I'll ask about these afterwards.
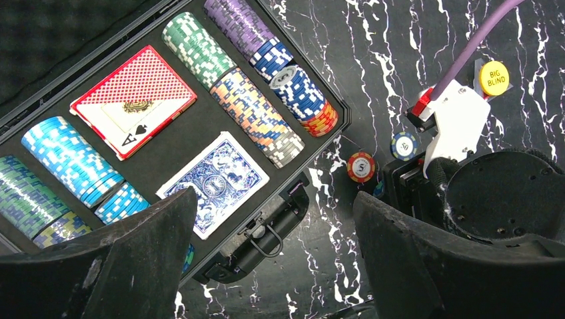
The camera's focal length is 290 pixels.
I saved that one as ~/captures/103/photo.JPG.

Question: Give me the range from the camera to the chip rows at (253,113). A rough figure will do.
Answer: Roughly 279 millimetres.

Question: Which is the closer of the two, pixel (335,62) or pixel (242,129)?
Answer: The closer one is pixel (242,129).

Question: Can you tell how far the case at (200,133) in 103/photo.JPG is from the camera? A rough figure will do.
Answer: The camera is 284 millimetres from the case at (200,133) in 103/photo.JPG.

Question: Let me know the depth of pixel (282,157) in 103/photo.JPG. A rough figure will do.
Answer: The camera is 290 millimetres from pixel (282,157) in 103/photo.JPG.

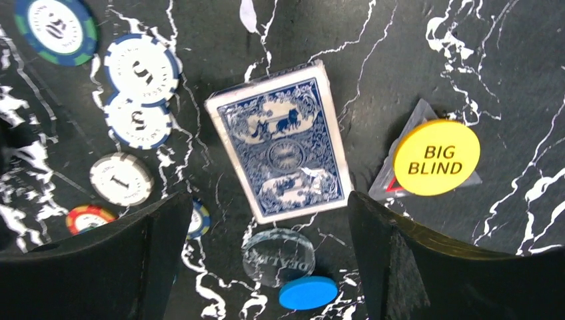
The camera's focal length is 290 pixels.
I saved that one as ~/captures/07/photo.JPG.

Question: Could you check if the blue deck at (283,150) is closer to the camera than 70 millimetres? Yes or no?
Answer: no

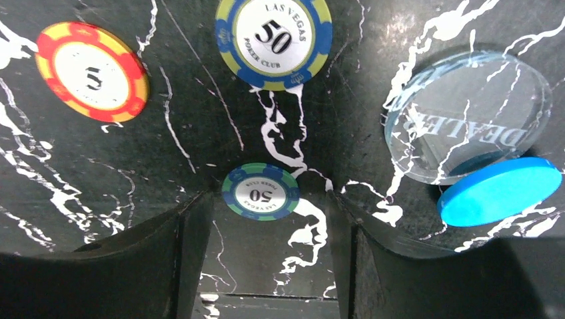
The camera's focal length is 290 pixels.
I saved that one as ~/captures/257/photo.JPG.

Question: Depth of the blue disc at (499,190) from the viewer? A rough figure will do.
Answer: I'd say 124 millimetres.

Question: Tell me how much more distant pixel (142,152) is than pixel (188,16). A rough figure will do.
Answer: 40 millimetres.

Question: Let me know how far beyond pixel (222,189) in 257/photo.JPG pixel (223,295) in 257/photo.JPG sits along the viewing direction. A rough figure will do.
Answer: Depth difference is 85 millimetres.

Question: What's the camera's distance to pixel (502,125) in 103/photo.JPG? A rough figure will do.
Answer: It's 439 millimetres away.

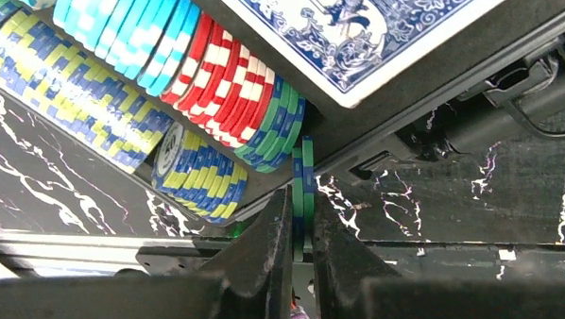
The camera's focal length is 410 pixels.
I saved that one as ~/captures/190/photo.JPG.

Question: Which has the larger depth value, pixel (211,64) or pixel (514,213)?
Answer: Pixel (514,213) is farther.

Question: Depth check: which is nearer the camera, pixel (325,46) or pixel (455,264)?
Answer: Pixel (325,46) is closer.

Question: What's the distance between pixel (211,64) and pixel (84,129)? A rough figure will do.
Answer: 67 millimetres

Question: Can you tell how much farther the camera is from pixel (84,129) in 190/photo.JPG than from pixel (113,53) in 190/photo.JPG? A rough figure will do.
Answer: Pixel (84,129) in 190/photo.JPG sits 34 millimetres further back.

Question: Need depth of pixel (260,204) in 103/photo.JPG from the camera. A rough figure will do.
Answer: 298 millimetres or so.

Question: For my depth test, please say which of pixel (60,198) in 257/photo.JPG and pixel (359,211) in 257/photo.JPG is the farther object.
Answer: Pixel (60,198) in 257/photo.JPG lies farther out.

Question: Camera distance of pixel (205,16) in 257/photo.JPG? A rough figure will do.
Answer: Estimated at 98 millimetres.

